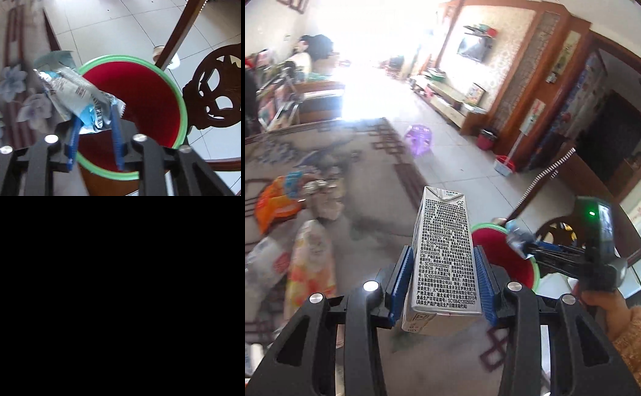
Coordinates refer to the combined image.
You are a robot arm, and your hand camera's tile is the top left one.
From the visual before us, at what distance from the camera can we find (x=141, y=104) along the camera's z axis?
1.380 ft

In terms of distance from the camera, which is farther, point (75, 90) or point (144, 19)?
point (144, 19)

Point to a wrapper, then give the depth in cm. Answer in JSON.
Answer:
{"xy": [77, 96], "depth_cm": 11.1}

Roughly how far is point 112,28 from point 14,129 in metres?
1.190

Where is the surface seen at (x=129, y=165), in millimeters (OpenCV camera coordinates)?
(6, 36, 75)

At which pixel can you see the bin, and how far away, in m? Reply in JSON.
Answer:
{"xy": [183, 111], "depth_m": 0.286}

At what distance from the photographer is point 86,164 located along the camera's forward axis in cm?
23.7

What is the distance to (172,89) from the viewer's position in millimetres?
311

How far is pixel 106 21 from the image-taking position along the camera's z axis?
119.9 centimetres

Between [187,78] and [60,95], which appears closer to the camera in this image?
[60,95]

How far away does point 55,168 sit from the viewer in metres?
0.070

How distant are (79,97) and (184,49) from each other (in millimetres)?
1283

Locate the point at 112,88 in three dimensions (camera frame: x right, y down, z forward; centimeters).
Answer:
(-2.0, -2.4, 38.1)

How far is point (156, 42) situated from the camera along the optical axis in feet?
3.850

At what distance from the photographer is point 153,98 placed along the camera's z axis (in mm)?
379

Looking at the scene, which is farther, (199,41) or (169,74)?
(199,41)

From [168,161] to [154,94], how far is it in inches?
11.76

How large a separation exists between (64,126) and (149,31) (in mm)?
1284

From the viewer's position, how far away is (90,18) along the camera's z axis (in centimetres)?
119.9
